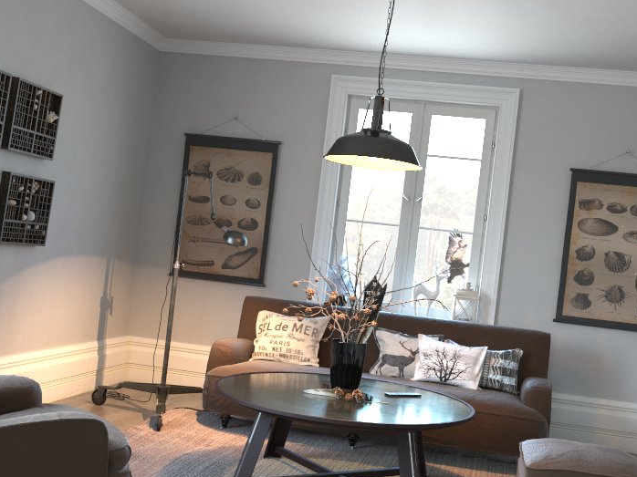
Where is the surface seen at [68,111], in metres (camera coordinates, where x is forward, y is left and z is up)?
(5.40, 1.62, 0.82)

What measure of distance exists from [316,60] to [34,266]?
2607 mm

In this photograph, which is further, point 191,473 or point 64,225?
point 64,225

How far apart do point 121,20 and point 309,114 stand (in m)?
1.52

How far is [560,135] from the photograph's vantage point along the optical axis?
5.90 meters

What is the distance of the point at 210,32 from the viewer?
6176 millimetres

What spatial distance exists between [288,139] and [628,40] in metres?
2.60

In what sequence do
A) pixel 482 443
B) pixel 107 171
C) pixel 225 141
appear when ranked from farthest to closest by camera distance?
pixel 225 141 → pixel 107 171 → pixel 482 443

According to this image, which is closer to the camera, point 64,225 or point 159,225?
point 64,225

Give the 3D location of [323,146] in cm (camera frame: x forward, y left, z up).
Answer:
(630, -4, 71)

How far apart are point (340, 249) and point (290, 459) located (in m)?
2.22

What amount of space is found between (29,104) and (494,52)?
10.2ft

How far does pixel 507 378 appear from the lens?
5.13m

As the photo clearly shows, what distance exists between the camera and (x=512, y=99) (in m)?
5.98

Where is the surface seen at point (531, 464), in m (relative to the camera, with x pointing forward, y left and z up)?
(3.37, -0.90, -0.96)

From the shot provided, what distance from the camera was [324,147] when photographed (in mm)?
6254

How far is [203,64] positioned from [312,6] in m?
1.59

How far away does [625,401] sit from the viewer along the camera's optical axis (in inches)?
225

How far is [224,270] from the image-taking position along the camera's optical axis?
6392 mm

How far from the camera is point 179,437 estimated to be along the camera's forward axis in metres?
4.74

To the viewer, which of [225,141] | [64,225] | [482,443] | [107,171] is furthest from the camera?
[225,141]

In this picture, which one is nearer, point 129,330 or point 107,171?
point 107,171

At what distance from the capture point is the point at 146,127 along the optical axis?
257 inches
